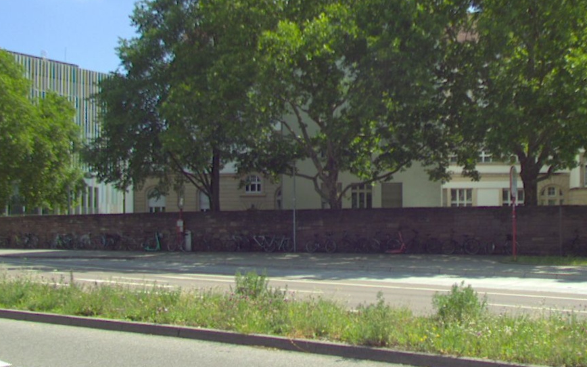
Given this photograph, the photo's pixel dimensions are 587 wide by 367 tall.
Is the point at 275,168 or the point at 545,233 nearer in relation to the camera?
the point at 545,233

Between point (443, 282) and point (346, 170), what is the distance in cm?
2004

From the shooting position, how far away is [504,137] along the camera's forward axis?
24864 mm

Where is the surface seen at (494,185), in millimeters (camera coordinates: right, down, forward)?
(17700, 224, 58660)

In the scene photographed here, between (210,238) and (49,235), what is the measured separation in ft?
46.9

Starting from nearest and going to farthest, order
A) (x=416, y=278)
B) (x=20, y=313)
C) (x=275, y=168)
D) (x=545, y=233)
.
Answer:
1. (x=20, y=313)
2. (x=416, y=278)
3. (x=545, y=233)
4. (x=275, y=168)

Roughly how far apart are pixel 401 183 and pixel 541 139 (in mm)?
14150

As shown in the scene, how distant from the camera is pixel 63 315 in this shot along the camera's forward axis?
378 inches

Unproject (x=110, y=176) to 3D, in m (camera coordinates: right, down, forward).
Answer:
(-10.17, -0.36, 38.13)

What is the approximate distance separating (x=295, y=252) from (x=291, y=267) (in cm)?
824

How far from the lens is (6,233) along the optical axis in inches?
1935

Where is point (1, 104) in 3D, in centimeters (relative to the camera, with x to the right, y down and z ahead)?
(-2159, -562, 5091)

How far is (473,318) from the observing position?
7.17 m

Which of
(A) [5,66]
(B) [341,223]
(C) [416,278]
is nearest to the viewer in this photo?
(C) [416,278]

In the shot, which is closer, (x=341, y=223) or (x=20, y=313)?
(x=20, y=313)

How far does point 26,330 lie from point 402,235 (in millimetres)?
24974

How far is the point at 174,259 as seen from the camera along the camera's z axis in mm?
33315

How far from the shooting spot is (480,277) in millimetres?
21006

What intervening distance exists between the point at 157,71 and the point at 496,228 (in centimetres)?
1855

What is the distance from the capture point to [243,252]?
36.6 meters

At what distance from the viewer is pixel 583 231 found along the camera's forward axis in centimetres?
2891

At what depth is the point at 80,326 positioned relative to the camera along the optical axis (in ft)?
30.1
